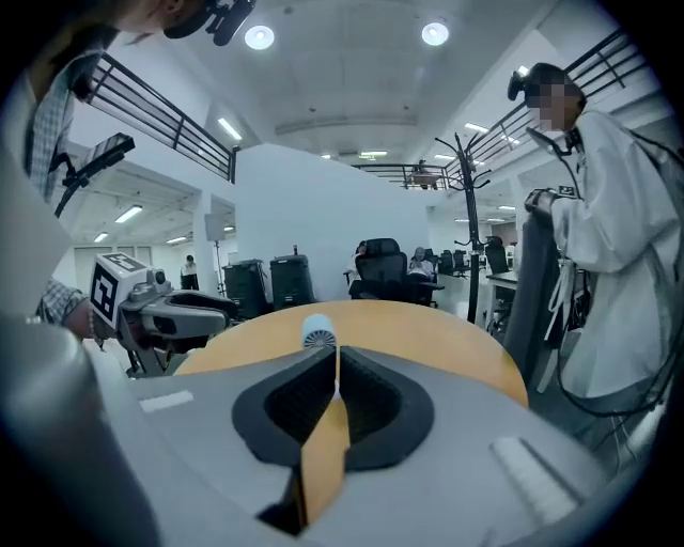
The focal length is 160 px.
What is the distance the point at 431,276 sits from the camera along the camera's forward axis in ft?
7.24

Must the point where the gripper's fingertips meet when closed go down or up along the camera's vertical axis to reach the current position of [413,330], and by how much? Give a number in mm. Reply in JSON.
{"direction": "down", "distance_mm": 158}

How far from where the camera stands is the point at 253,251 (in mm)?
2669

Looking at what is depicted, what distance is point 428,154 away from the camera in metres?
4.66

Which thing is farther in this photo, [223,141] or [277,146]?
[223,141]

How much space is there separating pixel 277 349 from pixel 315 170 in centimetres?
295.0

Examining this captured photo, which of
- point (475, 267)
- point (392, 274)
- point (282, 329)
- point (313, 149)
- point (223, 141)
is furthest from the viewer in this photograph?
point (313, 149)

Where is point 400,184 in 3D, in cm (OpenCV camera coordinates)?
(165.5, -235.4, 403.7)

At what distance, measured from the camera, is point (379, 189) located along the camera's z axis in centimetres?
266.2

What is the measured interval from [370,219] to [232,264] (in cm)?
233.4

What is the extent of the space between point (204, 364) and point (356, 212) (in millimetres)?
2727

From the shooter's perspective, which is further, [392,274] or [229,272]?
[229,272]

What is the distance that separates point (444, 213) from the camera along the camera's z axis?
4.33 metres

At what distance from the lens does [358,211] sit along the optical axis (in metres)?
2.67

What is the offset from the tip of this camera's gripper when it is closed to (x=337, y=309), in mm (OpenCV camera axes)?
(-11, 153, 692)

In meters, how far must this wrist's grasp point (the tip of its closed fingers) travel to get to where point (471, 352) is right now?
0.44

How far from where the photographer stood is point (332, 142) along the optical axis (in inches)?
192.94

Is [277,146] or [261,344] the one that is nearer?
[261,344]

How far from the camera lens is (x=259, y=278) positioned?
2.34 meters

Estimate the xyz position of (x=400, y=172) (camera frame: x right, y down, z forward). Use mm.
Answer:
(1682, -2724, 4010)

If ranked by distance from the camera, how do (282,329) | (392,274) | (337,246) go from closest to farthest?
(282,329) → (392,274) → (337,246)

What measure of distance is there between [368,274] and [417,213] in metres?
2.05

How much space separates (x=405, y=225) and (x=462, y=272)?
314.9 cm

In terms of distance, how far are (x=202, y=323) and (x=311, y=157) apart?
3240mm

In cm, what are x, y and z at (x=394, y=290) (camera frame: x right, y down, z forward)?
(49.4, 19.6, 141.9)

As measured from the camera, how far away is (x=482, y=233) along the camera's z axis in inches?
167.25

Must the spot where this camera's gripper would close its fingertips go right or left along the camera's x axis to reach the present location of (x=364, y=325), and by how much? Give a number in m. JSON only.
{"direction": "right", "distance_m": 0.099}
